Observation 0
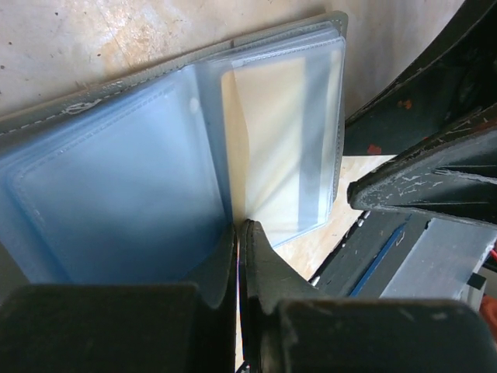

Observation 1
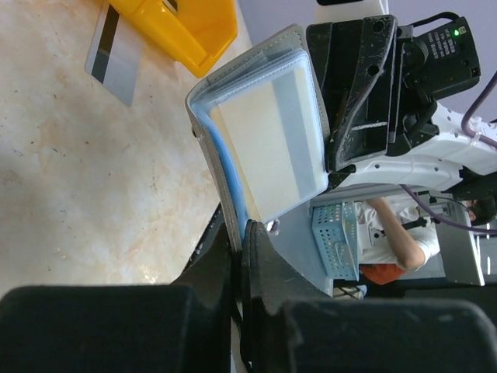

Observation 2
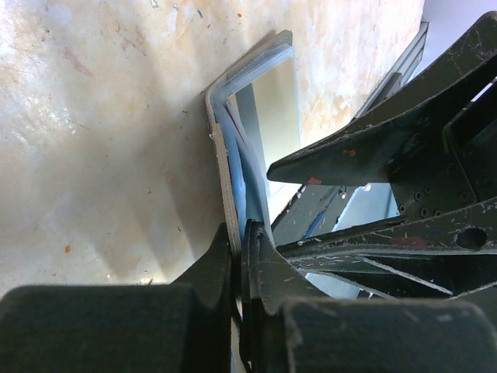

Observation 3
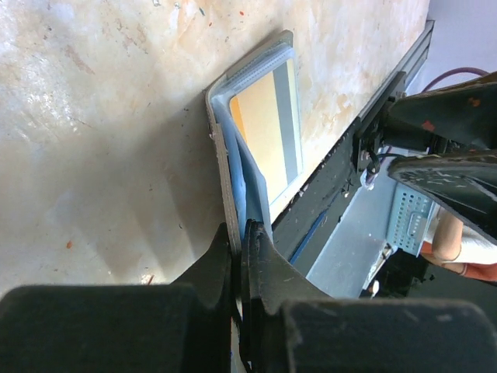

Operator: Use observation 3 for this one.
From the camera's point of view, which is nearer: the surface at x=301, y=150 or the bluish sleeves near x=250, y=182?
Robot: The bluish sleeves near x=250, y=182
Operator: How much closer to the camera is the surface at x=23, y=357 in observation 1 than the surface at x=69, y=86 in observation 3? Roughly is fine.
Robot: 8 centimetres
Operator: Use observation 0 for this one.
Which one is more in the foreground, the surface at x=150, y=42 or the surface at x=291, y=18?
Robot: The surface at x=150, y=42
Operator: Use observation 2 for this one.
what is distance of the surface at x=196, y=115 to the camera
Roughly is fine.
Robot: 16 centimetres
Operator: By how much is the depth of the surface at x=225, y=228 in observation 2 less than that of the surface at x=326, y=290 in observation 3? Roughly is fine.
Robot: 34 centimetres
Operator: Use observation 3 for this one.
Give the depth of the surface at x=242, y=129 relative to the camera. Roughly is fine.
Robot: 18 centimetres
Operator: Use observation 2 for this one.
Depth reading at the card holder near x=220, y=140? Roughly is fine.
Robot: 13 centimetres
